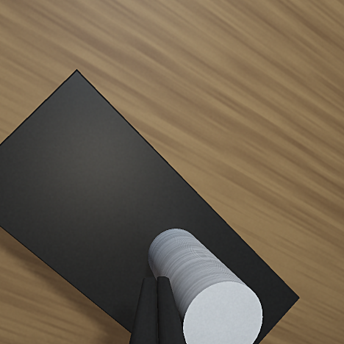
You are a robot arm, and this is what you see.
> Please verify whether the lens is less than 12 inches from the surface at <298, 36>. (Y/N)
Y.
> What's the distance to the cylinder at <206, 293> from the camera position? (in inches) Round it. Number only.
4
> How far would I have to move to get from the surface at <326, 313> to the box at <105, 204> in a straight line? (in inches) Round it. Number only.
7
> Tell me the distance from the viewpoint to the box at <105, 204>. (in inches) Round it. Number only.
6
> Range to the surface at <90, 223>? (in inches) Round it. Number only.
5
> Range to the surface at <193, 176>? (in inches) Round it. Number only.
7
